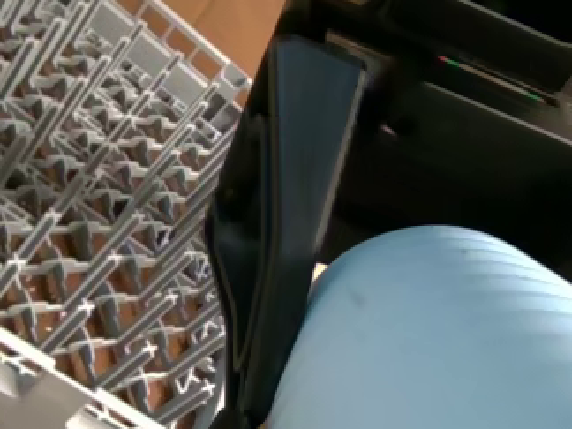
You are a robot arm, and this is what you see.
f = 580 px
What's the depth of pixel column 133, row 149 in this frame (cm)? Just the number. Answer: 62.7
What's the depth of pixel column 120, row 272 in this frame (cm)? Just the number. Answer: 52.9
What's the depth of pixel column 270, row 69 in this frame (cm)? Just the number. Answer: 12.0
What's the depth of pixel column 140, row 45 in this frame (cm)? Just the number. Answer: 68.9
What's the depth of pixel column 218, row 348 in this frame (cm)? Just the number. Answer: 52.2
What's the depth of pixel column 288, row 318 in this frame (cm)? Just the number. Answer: 9.8
